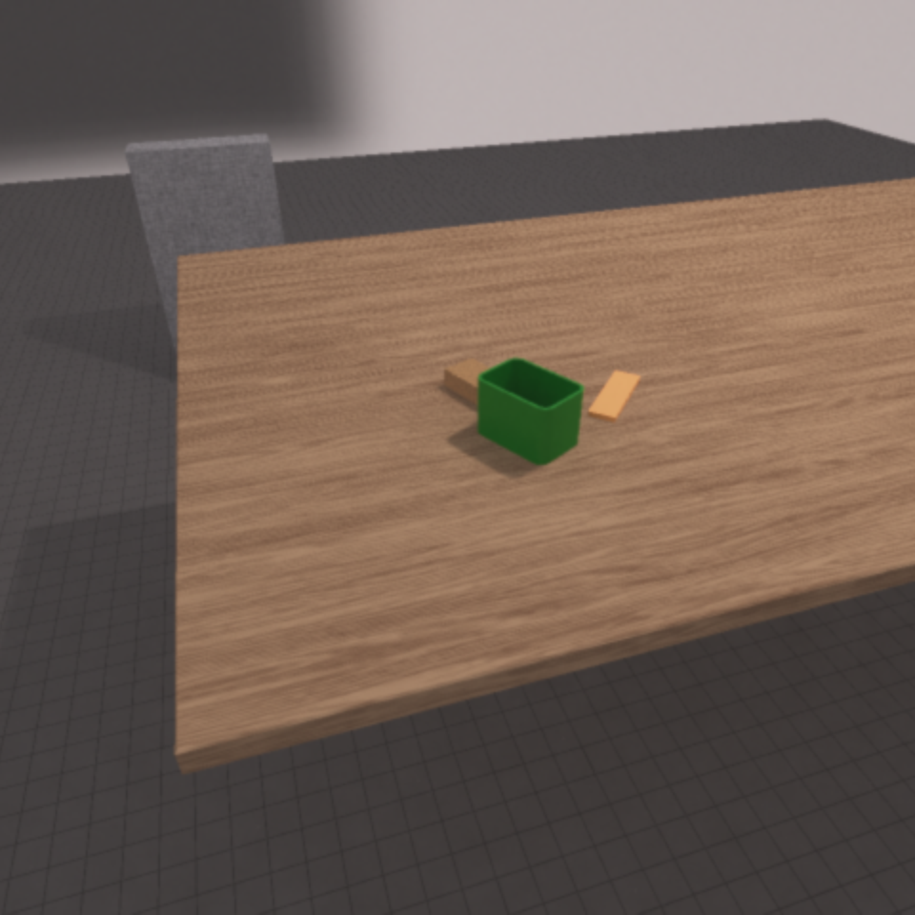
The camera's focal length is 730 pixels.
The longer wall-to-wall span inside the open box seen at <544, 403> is 0.103 m.
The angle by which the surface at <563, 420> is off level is 90 degrees.
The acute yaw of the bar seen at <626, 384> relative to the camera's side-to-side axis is 64 degrees.
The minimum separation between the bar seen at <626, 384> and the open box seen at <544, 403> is 0.051 m.
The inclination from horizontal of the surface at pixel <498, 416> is 90 degrees.
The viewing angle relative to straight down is 55 degrees.
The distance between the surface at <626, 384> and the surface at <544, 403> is 0.149 m.
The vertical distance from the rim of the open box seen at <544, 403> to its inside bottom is 0.072 m.
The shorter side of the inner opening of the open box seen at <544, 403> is 0.068 m.
